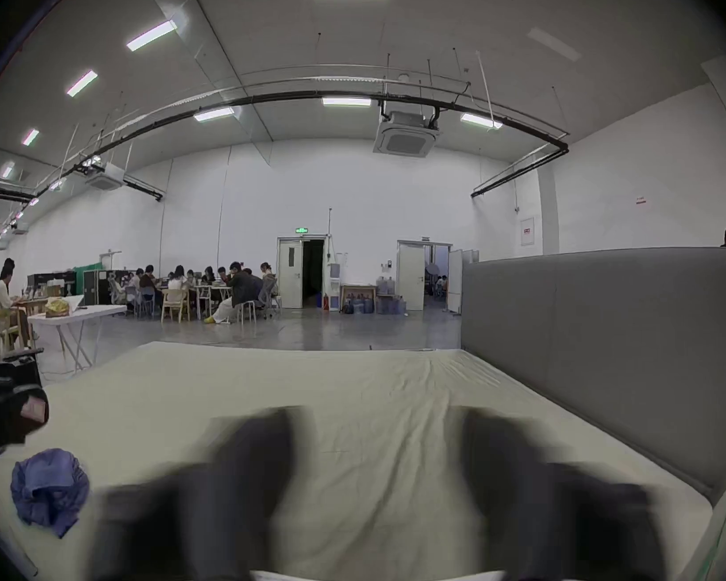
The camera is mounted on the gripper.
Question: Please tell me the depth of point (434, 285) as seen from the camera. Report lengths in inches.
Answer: Maybe 333.5 inches.

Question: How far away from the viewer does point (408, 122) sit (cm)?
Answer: About 344.0 centimetres.

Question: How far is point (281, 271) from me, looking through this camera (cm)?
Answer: 722.1 centimetres.

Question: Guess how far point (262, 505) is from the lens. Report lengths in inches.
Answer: 12.3 inches from the camera.

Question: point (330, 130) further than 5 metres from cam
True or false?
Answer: true

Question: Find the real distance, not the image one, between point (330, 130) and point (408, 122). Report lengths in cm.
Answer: My estimate is 408.4 centimetres.

